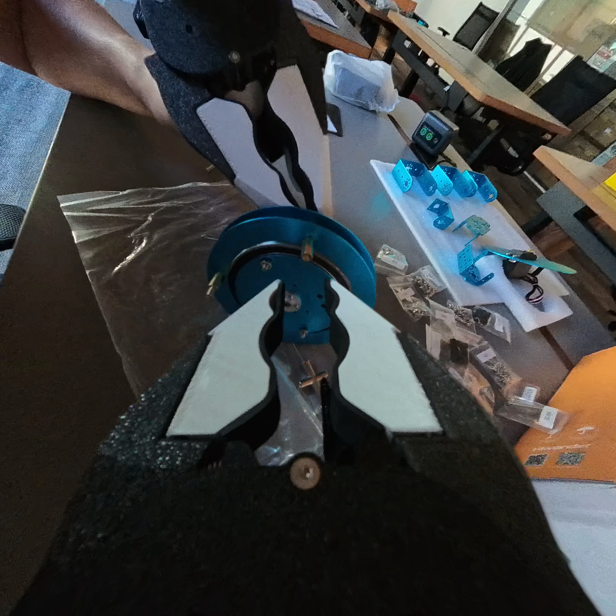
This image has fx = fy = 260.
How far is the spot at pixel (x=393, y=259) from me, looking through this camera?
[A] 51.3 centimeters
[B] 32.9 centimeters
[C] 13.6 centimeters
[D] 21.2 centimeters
B
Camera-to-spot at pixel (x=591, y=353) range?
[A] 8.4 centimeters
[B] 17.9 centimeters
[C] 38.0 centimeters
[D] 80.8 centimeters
C
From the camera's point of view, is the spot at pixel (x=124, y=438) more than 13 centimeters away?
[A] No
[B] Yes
A
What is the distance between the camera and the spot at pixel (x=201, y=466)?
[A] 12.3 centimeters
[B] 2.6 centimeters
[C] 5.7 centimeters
C
